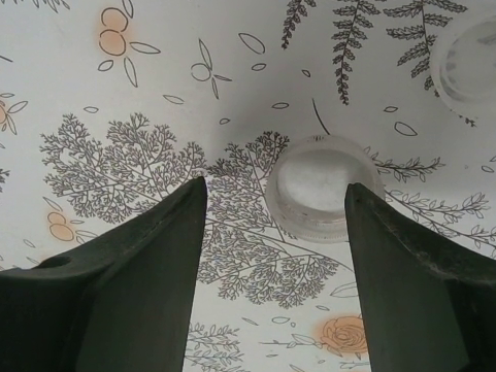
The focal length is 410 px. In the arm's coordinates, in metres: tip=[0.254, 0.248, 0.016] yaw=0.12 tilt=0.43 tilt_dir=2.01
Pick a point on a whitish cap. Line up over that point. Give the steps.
Whitish cap: pixel (322, 184)
Going straight down, the gripper lands at: (278, 180)
Gap right in the image: about 0.016 m
Gap up in the image: about -0.001 m
Image right, in the arm's axes = (cos(yaw), sin(yaw)) = (cos(0.12), sin(0.12)) = (0.993, 0.120)
Image up, in the arm's axes = (-sin(yaw), cos(yaw)) = (-0.120, 0.993)
Move = gap right * image right + gap up * image up = 0.016 * (0.993, 0.120) + (-0.001) * (-0.120, 0.993) = (0.016, 0.001) m
Goal = tip + move = (0.254, 0.248) + (0.016, 0.001) = (0.270, 0.249) m
Length of the move = sqrt(0.016^2 + 0.001^2) = 0.016 m
Lined up before the move (within 0.02 m)? 0.016 < 0.02, so yes
